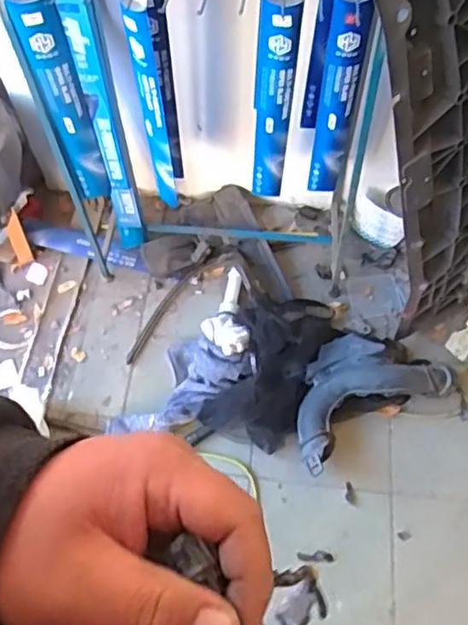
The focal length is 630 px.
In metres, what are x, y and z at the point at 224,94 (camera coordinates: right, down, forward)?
(-0.022, -0.487, 1.358)

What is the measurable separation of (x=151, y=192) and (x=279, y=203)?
351 mm

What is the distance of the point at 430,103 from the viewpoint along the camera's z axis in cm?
102.7

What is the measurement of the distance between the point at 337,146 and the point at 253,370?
1.737 feet

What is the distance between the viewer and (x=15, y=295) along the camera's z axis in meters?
1.612

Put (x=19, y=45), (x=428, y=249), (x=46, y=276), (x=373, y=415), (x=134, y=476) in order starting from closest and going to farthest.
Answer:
(x=134, y=476) < (x=19, y=45) < (x=428, y=249) < (x=373, y=415) < (x=46, y=276)

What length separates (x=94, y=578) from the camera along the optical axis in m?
0.262

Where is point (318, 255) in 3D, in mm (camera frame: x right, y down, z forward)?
(223, -153, 1650)

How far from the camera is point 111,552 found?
0.268 m

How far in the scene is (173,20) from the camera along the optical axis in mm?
1152

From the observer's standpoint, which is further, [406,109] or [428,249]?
[428,249]

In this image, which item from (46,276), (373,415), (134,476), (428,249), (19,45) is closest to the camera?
(134,476)

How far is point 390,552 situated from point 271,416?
355 mm

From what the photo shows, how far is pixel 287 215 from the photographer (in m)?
1.691

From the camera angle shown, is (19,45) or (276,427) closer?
(19,45)

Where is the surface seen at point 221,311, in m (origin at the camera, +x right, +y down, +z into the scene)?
(-0.029, -0.007, 1.546)

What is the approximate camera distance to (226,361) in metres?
1.459

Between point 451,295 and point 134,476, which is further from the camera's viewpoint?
point 451,295

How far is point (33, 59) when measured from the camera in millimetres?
990

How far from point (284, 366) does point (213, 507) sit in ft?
3.919

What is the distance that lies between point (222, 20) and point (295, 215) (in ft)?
2.090

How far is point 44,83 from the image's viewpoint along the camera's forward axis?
103.4 centimetres

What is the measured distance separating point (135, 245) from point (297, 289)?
17.05 inches
